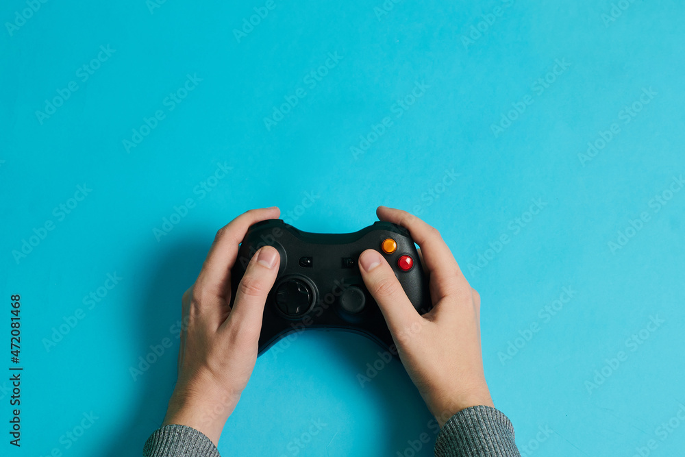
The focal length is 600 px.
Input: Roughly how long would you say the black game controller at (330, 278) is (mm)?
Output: roughly 150 mm
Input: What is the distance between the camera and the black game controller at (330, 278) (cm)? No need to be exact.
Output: roughly 47 cm
